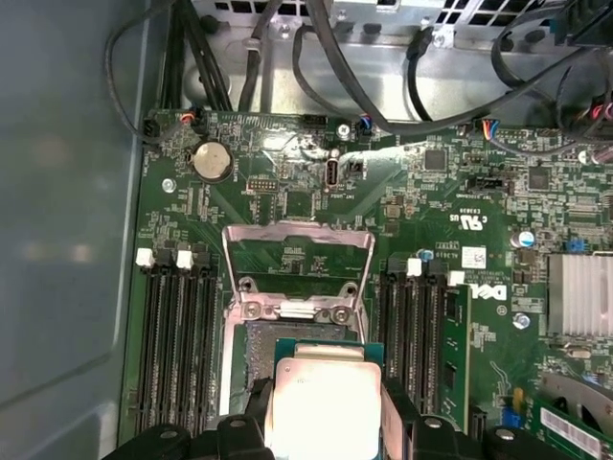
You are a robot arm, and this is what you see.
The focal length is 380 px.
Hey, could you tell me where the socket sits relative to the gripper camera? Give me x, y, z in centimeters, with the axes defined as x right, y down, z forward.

(-2.8, 6.1, 19.8)

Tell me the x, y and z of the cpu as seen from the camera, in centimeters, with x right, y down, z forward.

(0.6, 6.6, 14.8)

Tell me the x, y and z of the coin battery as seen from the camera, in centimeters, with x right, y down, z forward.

(-4.9, -3.9, 20.4)

